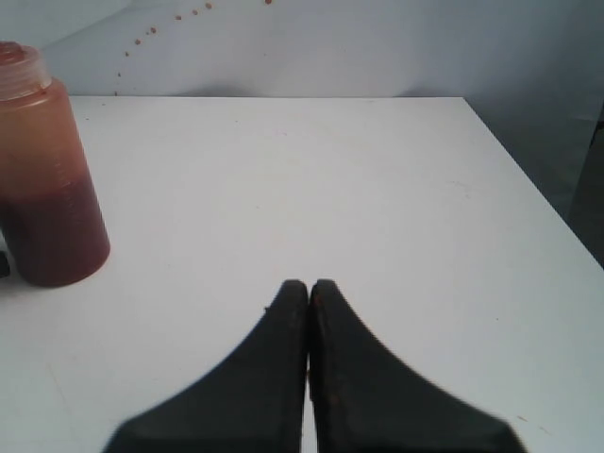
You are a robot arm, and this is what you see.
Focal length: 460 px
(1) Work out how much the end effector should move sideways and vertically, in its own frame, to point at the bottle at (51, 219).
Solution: left 18.2 cm, down 5.4 cm
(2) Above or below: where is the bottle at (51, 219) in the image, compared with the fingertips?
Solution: above
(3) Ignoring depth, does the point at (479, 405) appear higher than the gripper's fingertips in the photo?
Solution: no
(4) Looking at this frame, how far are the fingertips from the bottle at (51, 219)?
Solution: 29.1 cm
